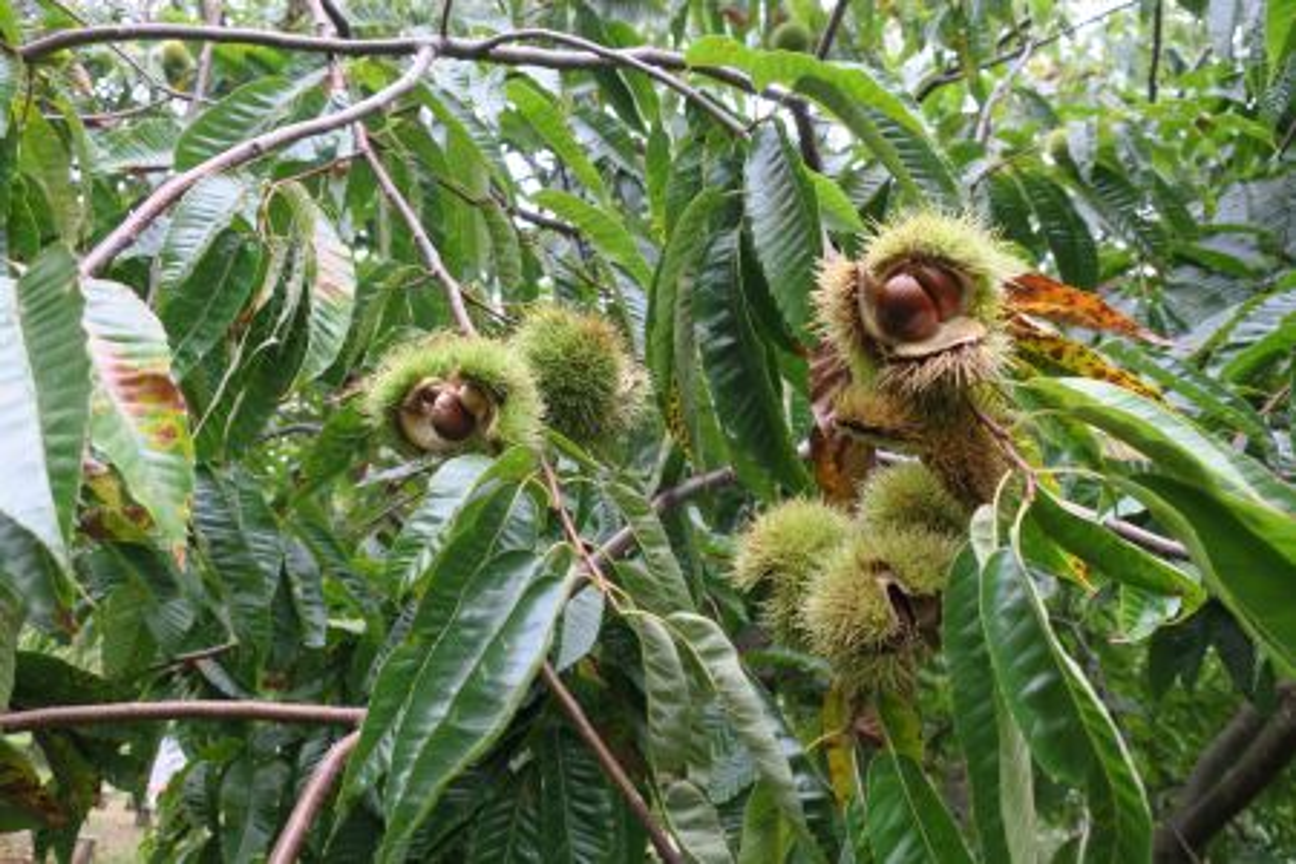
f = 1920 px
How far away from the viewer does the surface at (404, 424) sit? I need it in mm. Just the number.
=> 851
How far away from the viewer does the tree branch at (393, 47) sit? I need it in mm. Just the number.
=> 899
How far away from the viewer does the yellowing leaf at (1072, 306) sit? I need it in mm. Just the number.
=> 714
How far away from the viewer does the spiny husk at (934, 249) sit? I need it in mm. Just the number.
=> 701
